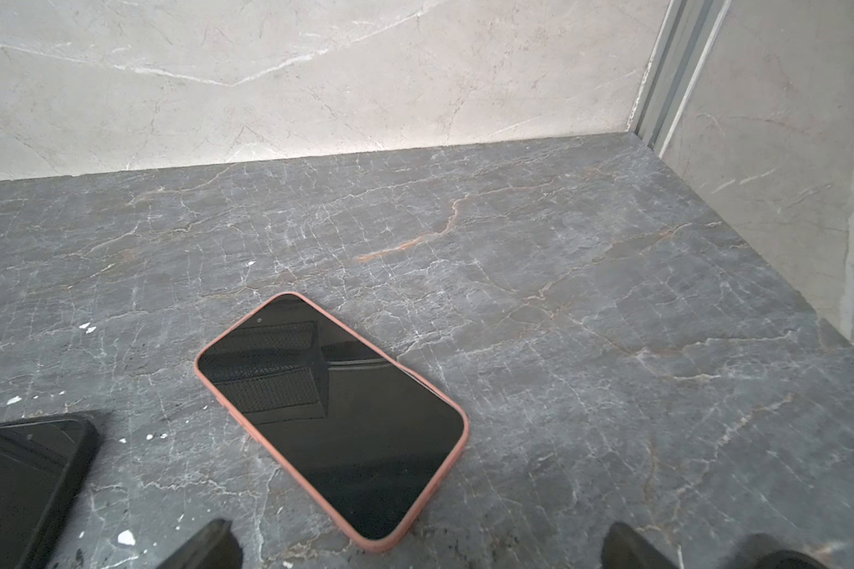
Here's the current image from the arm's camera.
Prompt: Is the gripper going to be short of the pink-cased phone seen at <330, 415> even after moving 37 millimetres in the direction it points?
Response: Yes

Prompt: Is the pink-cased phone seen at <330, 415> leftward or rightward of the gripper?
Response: Left

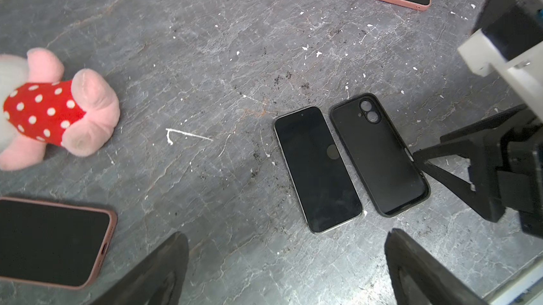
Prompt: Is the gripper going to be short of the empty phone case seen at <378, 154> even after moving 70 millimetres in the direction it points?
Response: Yes

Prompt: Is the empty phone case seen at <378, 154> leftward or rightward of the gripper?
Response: Right

